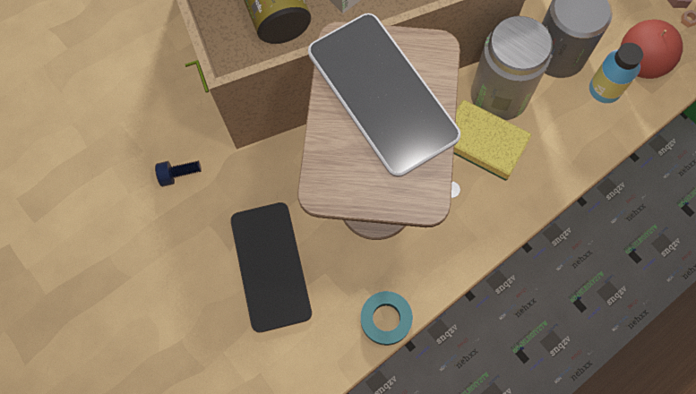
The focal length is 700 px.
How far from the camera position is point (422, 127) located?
0.618 m

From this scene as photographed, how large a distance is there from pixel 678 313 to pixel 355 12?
106.3 centimetres

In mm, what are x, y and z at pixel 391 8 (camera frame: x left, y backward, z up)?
(-60, -960, 258)

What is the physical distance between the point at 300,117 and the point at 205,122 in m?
0.128

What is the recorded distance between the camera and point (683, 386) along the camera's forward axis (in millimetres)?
1041

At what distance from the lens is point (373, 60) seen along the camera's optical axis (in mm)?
640

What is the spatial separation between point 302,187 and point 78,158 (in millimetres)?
425

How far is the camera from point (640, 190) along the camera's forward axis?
182.6 centimetres

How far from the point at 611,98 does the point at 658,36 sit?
3.63 inches

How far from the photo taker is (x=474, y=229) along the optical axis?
865 mm

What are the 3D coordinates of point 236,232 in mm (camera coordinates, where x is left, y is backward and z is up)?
(137, -861, -43)

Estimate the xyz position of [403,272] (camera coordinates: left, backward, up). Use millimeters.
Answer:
(-67, -850, -92)

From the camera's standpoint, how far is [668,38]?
864 millimetres

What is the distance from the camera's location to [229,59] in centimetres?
94.1

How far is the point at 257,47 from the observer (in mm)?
946

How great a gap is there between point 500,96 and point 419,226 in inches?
11.99

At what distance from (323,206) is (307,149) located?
55 millimetres

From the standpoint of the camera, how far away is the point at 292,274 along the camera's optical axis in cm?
84.4
